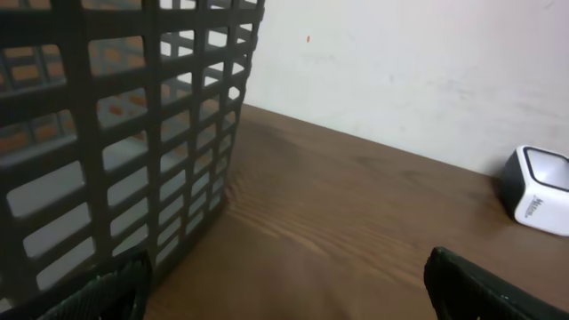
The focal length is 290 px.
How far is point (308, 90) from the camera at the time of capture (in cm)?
60.2

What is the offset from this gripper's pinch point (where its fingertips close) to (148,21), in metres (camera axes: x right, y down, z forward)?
(-0.058, -0.092, 0.026)

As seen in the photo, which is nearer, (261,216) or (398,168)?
(261,216)

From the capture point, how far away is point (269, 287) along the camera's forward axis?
275 millimetres

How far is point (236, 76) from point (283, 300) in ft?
0.661

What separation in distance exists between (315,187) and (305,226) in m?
0.086

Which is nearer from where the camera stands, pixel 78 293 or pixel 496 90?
pixel 78 293

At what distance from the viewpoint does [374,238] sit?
355 mm

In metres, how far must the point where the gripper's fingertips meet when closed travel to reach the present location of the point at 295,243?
0.240

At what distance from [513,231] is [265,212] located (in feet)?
1.189

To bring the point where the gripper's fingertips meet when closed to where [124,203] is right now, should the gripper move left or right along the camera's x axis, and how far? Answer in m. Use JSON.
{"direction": "left", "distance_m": 0.086}

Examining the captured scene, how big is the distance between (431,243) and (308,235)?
0.161m

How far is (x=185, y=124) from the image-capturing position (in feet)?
0.586

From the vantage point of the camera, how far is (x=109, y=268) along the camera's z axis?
0.254 ft

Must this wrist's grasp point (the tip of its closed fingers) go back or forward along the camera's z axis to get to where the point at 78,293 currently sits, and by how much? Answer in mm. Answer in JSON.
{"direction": "back", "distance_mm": 30}

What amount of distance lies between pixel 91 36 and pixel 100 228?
3.61 inches

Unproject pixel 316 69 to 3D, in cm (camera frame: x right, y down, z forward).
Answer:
(6.1, -18.1, 57.9)

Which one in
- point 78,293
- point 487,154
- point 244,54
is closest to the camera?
point 78,293

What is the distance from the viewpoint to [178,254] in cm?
27.1

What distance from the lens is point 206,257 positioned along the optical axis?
0.292 metres

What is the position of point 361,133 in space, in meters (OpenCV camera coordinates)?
(0.157, -0.055, 0.606)

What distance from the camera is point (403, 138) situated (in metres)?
0.582

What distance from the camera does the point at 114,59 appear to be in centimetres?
32.8

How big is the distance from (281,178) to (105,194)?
11.99 inches

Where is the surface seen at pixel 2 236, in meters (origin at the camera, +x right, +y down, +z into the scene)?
(-0.101, 0.027, 0.101)

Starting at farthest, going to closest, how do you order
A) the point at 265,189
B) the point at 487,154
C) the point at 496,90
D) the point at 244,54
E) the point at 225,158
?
the point at 487,154
the point at 496,90
the point at 265,189
the point at 225,158
the point at 244,54

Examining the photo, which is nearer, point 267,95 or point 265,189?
point 265,189
